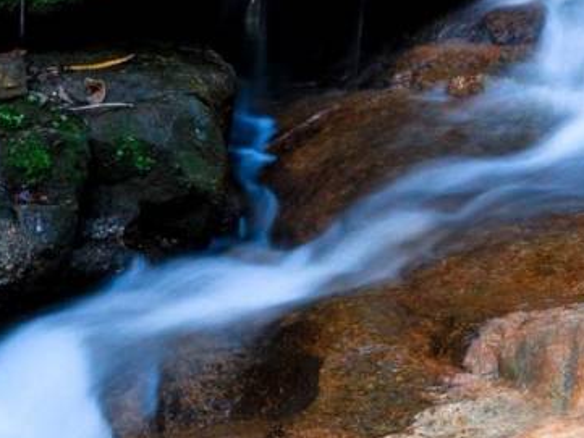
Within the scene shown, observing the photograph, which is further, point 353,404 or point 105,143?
point 105,143

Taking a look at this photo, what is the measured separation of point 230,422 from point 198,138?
221 cm

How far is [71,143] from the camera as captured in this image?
7097 mm

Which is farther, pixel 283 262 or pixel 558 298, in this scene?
pixel 283 262

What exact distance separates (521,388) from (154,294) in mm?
2426

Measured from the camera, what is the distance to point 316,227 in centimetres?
765

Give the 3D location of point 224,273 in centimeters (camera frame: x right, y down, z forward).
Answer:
(-34, 28, 732)

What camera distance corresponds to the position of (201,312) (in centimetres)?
683

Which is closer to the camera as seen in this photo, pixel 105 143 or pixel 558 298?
pixel 558 298

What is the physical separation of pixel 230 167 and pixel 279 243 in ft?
2.50

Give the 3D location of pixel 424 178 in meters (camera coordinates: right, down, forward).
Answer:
(0.70, -0.22, 7.83)

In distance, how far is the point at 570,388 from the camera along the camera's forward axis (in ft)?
16.5

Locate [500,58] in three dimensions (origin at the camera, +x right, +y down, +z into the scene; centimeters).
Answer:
(133, -102, 938)

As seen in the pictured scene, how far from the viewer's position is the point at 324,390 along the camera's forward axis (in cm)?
557

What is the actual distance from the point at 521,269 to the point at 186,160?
1.97 metres

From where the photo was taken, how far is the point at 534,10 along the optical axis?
9.74m

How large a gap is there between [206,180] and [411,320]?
182 centimetres

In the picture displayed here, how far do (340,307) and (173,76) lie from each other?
216 centimetres

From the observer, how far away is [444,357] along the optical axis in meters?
5.69

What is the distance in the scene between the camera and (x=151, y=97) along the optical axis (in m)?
7.67

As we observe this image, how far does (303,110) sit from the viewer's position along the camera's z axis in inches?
360
